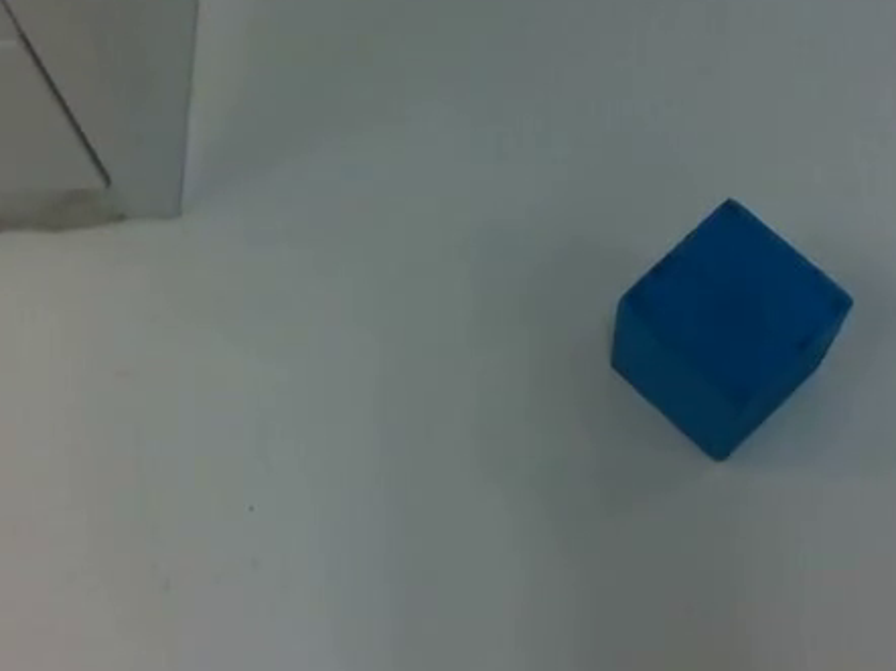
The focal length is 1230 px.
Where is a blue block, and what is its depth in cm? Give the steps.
Pixel: (734, 319)
Edge pixels: (653, 402), (796, 250)
Apparent size = √((796 − 653)² + (402 − 250)²) = 209 px
Physical size ≈ 6.3 cm
Depth = focal length × physical size ÷ apparent size = 1230 × 6.3 ÷ 209 = 37.1 cm
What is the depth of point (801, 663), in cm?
37.2
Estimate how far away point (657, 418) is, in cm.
39.8
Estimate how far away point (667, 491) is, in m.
0.391
